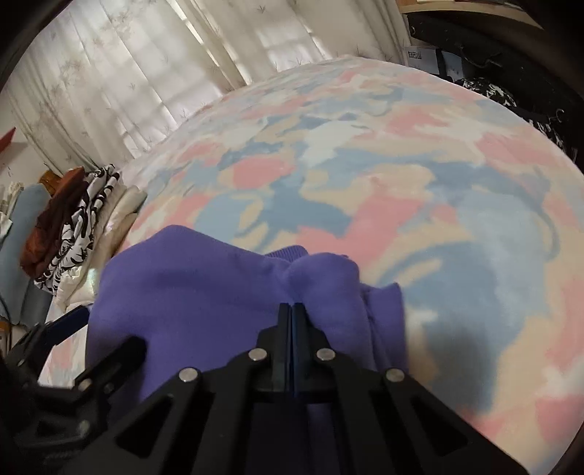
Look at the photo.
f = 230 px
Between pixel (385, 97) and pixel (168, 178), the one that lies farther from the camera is pixel (168, 178).
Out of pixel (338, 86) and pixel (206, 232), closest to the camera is pixel (206, 232).
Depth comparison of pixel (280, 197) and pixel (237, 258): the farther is pixel (280, 197).
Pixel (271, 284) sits 13.1 centimetres from the camera.
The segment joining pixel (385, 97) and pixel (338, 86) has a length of 15.1 centimetres.
